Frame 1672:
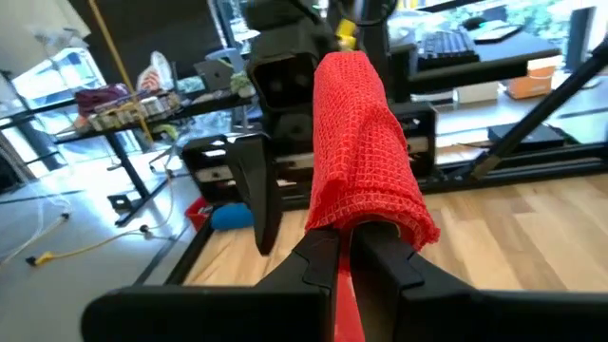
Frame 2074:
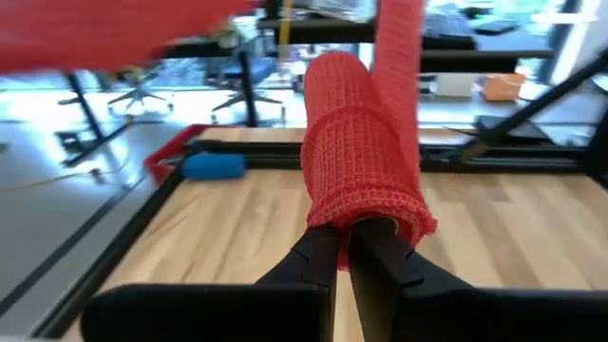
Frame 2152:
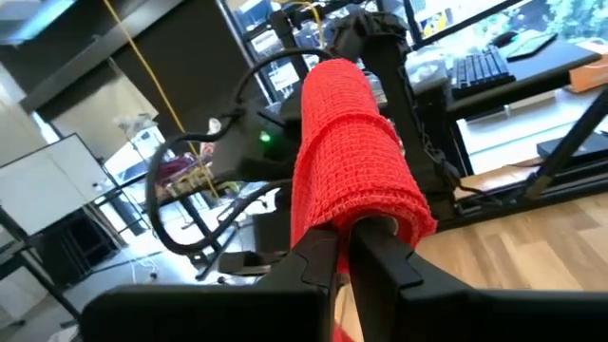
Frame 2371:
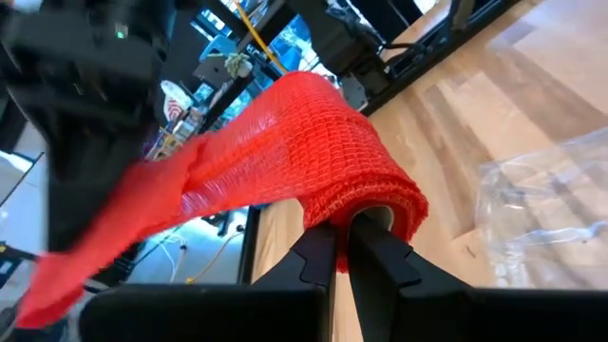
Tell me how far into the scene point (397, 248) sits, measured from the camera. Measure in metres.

0.07 m

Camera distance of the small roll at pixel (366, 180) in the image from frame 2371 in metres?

0.09 m

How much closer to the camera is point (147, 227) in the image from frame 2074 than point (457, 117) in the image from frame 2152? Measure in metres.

0.44 m

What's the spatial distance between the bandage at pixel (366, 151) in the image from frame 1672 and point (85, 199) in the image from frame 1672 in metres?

4.16 m

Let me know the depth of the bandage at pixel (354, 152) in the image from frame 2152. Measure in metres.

0.11 m

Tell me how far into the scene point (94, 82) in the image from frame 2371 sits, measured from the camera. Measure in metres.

0.15 m

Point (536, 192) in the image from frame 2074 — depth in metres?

0.49 m

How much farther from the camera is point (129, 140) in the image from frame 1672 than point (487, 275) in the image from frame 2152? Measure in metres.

2.95 m

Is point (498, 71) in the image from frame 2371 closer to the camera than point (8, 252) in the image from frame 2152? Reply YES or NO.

YES

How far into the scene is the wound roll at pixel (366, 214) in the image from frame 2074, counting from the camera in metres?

0.09 m

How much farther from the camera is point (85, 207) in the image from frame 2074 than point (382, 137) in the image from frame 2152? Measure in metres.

1.89 m

